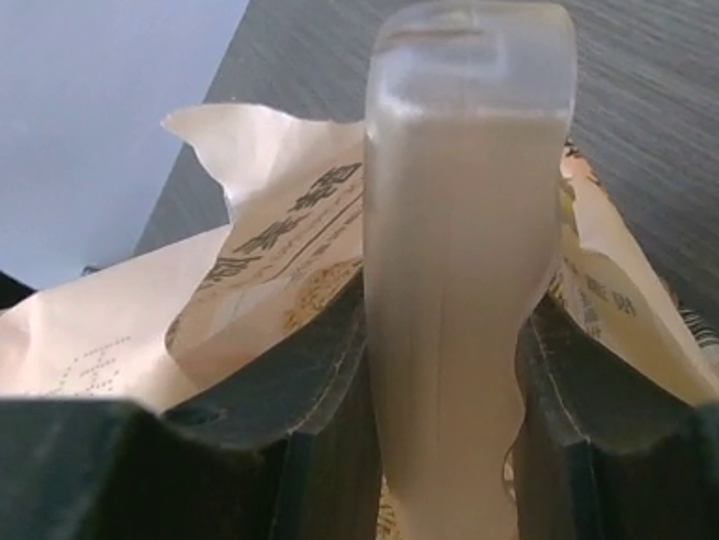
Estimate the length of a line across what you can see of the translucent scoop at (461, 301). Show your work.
Physical span ≈ 2.5 cm
Opposite edges: (366, 293), (531, 308)
Span in the image = √((531 − 366)² + (308 − 293)²) = 166 px
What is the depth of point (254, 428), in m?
0.068
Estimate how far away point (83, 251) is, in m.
0.648
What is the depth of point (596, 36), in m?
0.298
